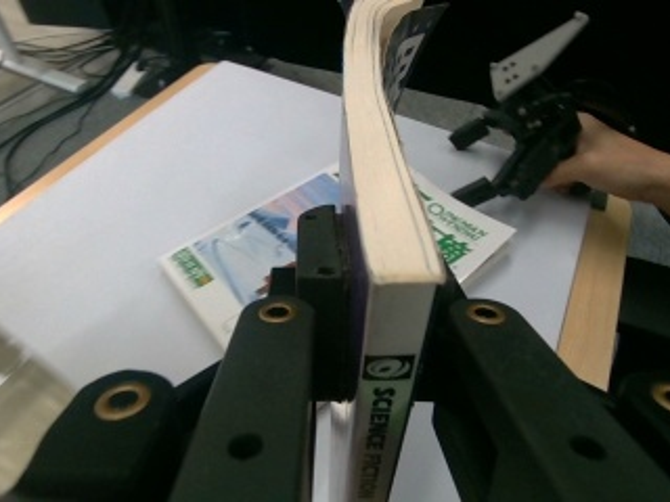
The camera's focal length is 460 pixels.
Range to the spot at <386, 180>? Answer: ~0.075 m
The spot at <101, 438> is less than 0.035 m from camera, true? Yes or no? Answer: no
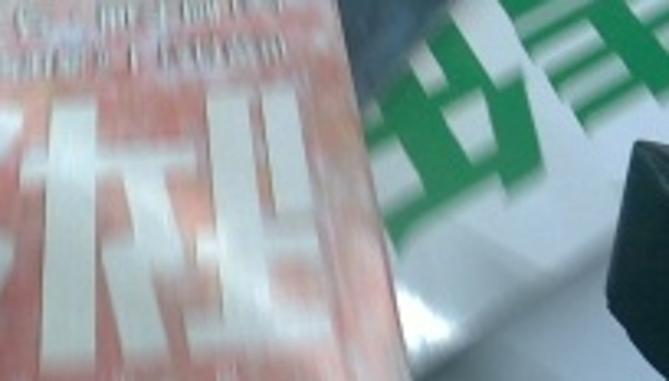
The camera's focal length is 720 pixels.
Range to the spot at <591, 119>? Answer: ~0.133 m
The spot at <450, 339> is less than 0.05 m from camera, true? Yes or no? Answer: no
